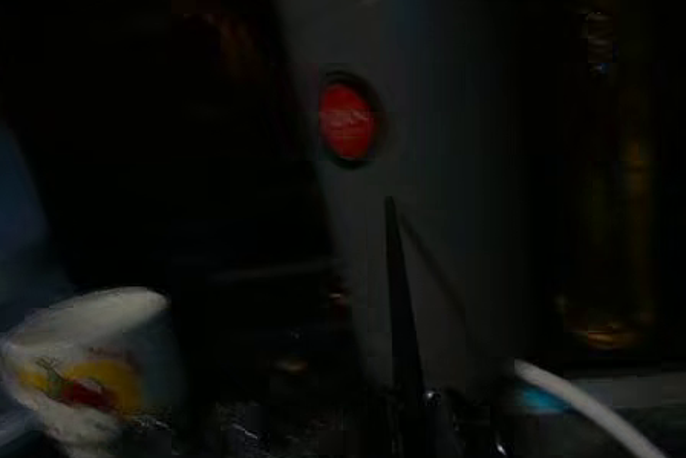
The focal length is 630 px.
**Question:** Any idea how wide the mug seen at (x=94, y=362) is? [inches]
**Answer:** Looks like 3.3 in.

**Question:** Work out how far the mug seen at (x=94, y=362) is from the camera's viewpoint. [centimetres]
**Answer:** It's about 32.7 cm away.

